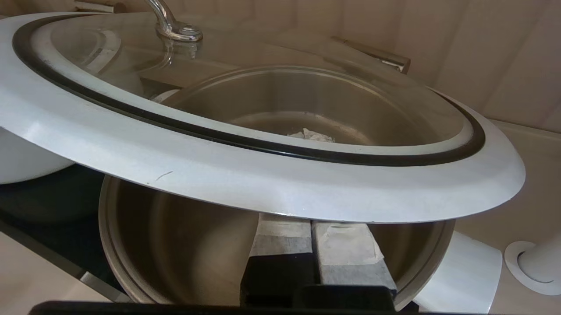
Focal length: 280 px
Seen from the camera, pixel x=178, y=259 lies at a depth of 298mm.
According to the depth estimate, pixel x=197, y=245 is 315mm from the camera.
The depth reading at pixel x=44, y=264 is 328mm.
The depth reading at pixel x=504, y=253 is 304mm.
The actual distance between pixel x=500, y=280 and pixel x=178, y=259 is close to 336mm.
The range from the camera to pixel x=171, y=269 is 285mm.
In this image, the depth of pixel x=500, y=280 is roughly 288mm.
